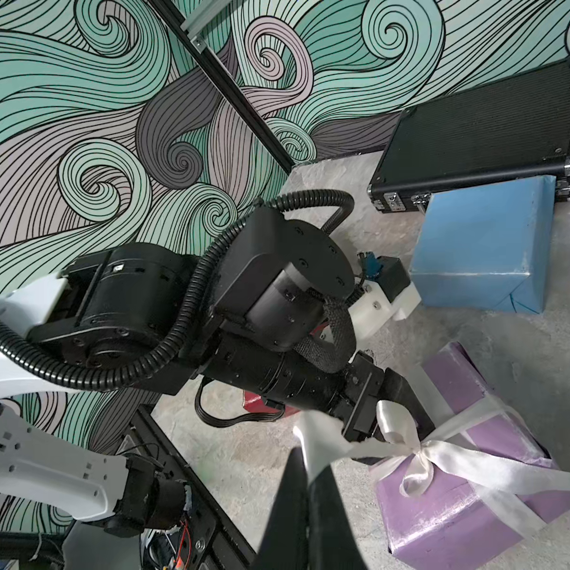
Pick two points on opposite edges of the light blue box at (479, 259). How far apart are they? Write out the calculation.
Actual span ≈ 14.4 cm
Endpoints: (476, 307), (485, 185)
Span in the image = √((485 - 476)² + (307 - 185)²) = 122 px
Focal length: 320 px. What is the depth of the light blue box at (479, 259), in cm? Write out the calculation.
Depth = focal length · actual span / span in the image = 320 · 14.4 / 122 = 37.8 cm
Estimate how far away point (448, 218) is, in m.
0.416
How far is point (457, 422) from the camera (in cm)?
25.9
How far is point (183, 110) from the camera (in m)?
0.777
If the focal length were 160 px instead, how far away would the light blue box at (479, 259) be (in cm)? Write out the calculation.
Depth = focal length · actual span / span in the image = 160 · 14.4 / 122 = 18.9 cm
